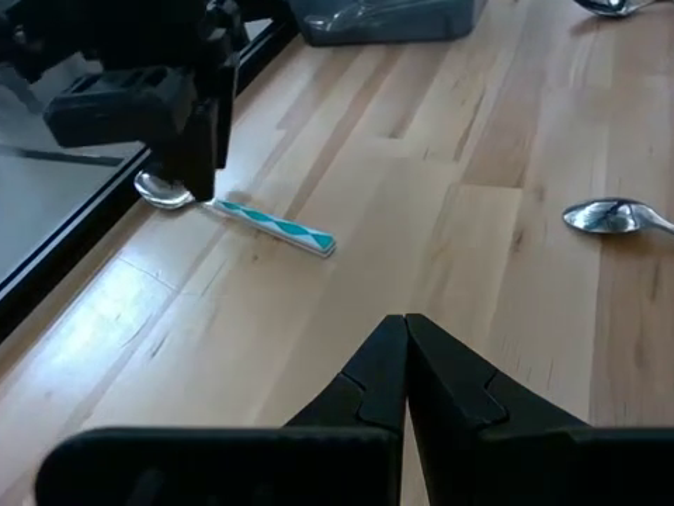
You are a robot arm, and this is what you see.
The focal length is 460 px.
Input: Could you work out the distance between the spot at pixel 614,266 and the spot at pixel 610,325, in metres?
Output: Somewhere around 0.035 m.
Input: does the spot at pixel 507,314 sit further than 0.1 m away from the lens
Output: Yes.
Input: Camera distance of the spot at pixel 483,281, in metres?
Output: Approximately 0.226 m.
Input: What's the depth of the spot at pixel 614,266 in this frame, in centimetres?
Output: Its depth is about 21.3 cm.
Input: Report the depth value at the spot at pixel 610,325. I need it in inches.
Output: Its depth is about 7.6 in.
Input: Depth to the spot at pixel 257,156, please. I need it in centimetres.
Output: About 35.9 cm.
